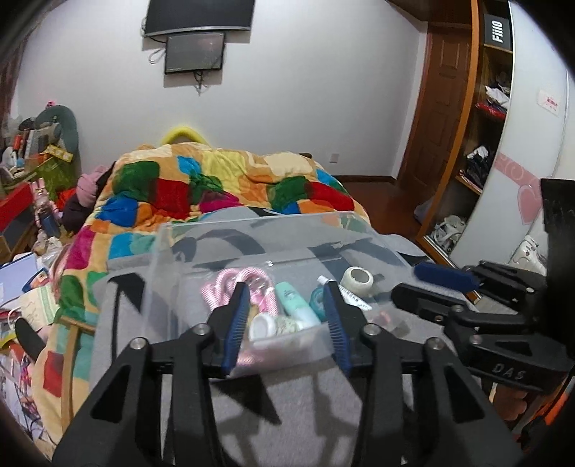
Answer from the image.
Point [364, 181] vs point [298, 163]: is the first one farther from the camera? Return a boolean. True
Checking: how far is point [389, 237] from my camera right now? Close to 396 mm.
Which one is more in the foreground, point [389, 251] or point [396, 84]? Pretty sure it's point [389, 251].
In the actual world, point [396, 84] is how far from point [389, 237]? It comes to 2136 mm.
Depth to point [322, 374], please. Roughly 179 mm from the viewpoint.
How far does point [233, 79] lie from the point of view of this shot? Depth: 1254 mm.
